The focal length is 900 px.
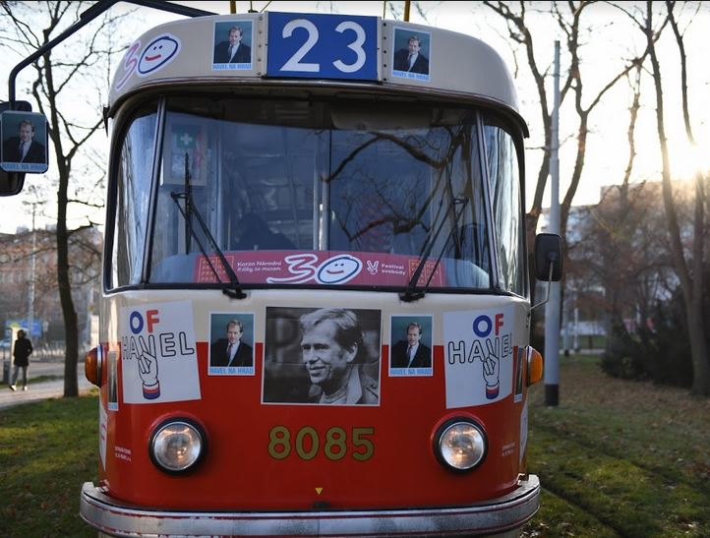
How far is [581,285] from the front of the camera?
160 ft

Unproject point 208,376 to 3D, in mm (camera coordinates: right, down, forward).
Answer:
(-687, 504, 4250)

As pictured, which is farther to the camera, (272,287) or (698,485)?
(698,485)

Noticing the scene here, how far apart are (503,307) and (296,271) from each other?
1079 mm

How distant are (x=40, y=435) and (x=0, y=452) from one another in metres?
1.76

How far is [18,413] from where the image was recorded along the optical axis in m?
16.3

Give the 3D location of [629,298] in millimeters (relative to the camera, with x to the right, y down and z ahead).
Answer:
(15338, 1646, 50438)

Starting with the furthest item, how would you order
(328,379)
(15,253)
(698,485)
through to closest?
(15,253), (698,485), (328,379)

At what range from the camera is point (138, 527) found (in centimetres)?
404

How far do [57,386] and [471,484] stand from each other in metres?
23.5

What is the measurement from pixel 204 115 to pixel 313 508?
6.76ft

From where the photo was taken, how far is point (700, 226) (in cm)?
2011

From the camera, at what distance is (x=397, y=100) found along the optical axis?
4770 millimetres

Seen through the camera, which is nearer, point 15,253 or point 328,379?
point 328,379

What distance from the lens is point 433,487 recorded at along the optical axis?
14.1 ft

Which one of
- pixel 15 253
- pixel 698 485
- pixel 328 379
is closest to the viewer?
pixel 328 379

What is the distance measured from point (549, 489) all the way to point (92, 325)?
32949 mm

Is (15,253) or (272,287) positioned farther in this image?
(15,253)

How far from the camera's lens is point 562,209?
2630 cm

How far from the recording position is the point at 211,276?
14.4 feet

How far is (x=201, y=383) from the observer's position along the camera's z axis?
4258 millimetres

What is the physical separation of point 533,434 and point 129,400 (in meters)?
9.87

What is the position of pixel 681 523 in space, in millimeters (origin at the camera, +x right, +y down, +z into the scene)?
(2654, 2067, 7336)
